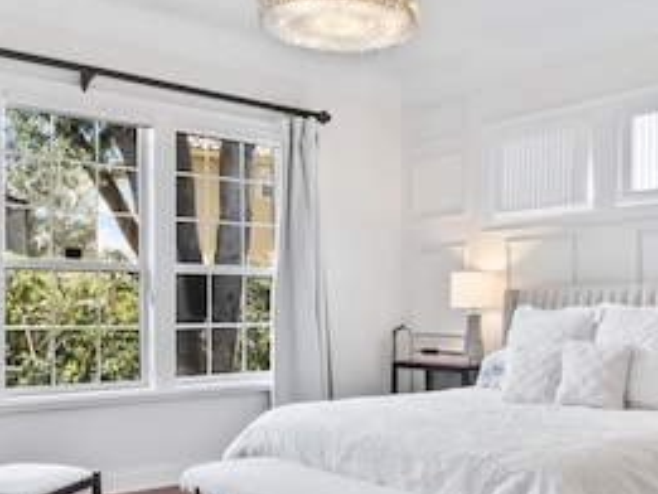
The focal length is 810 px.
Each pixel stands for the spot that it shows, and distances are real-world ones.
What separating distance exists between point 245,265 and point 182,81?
1291 mm

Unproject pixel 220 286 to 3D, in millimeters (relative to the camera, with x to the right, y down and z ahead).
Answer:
(-726, 283, 5652)

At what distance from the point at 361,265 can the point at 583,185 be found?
6.10 feet

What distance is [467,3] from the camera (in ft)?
16.2

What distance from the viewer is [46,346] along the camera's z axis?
495 centimetres

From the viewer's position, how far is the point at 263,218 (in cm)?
588

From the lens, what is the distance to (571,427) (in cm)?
314

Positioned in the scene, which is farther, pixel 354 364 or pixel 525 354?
pixel 354 364

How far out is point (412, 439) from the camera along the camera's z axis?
119 inches

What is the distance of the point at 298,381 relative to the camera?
5.63m

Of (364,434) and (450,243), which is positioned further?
(450,243)

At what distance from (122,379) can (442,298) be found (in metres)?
2.37

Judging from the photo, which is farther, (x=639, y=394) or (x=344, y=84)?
(x=344, y=84)

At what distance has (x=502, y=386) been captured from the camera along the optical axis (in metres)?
4.13

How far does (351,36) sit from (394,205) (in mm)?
3194

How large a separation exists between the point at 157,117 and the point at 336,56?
4.63 feet

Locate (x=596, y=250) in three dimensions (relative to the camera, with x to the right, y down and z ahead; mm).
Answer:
(1696, 29, 4989)

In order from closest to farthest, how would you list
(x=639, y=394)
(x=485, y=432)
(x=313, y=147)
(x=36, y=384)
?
(x=485, y=432)
(x=639, y=394)
(x=36, y=384)
(x=313, y=147)

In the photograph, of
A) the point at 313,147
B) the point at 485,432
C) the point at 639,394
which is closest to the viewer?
the point at 485,432

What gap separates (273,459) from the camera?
3.48m

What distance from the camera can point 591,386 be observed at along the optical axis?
3702mm

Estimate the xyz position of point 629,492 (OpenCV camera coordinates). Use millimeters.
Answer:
(1002, 819, 2561)

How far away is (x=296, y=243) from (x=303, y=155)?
63 cm
